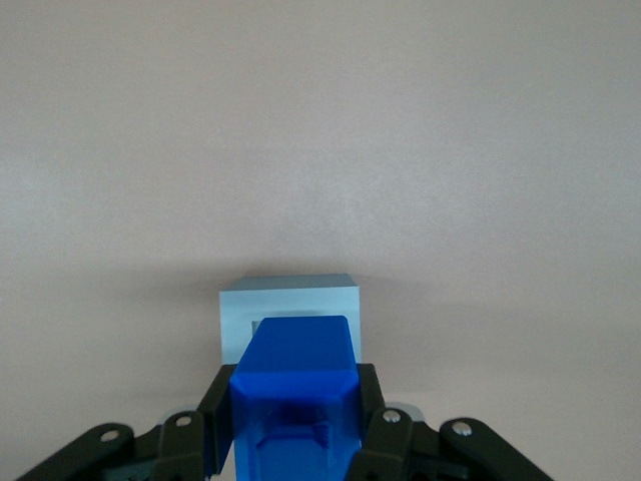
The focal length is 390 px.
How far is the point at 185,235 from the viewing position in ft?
1.054

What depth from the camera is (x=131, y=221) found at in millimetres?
319

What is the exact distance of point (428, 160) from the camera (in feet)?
1.072

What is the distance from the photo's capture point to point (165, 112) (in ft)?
1.040

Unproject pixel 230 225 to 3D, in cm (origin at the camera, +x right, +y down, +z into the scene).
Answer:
(-7.9, -1.3, 32.2)

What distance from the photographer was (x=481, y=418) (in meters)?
0.337

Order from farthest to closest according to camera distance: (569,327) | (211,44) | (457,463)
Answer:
(569,327) → (211,44) → (457,463)

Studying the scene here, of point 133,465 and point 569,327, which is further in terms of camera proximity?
point 569,327

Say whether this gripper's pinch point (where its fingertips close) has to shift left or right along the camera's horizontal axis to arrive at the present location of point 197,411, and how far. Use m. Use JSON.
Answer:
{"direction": "left", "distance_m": 0.027}

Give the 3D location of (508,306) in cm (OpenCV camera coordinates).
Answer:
(15.9, 5.7, 33.4)

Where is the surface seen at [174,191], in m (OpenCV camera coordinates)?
(-0.125, -0.041, 0.320)

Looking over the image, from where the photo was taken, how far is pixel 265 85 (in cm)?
31.9

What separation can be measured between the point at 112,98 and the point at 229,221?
0.457ft

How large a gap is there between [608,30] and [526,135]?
0.376 ft

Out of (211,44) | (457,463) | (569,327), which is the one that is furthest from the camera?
(569,327)

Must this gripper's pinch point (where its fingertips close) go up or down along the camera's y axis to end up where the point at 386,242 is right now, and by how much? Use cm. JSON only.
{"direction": "up", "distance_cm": 5.3}

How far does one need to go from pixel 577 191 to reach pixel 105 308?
1.363ft

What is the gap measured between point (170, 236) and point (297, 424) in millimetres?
229

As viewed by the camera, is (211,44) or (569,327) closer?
(211,44)

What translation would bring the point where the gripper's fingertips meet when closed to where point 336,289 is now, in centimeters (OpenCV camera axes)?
(1.7, -2.2, 9.6)

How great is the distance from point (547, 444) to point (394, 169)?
27.9 centimetres

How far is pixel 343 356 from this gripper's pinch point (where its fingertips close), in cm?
1.9

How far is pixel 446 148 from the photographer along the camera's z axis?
12.87 inches

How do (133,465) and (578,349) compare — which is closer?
(133,465)

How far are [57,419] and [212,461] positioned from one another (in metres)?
0.297

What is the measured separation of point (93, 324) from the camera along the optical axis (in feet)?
1.052

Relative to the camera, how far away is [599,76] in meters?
0.330
